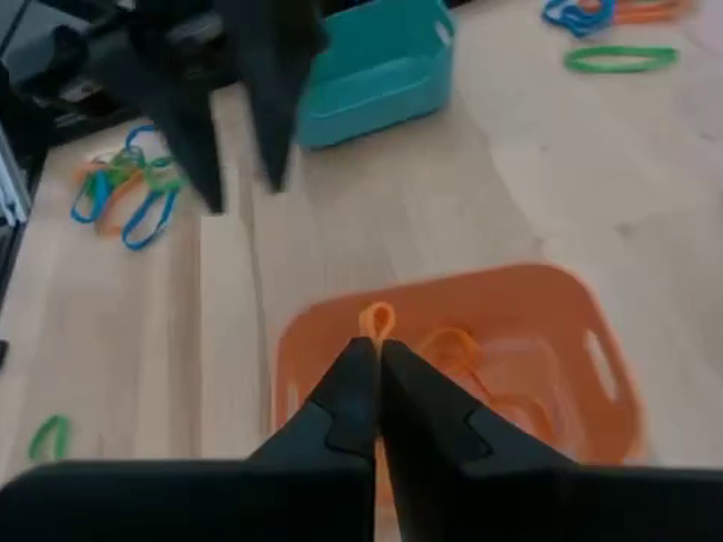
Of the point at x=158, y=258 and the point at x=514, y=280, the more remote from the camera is the point at x=158, y=258.
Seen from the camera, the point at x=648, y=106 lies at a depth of 37 centimetres.
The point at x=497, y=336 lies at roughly 28 centimetres from the camera.
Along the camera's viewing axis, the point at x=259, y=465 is 4 centimetres out.
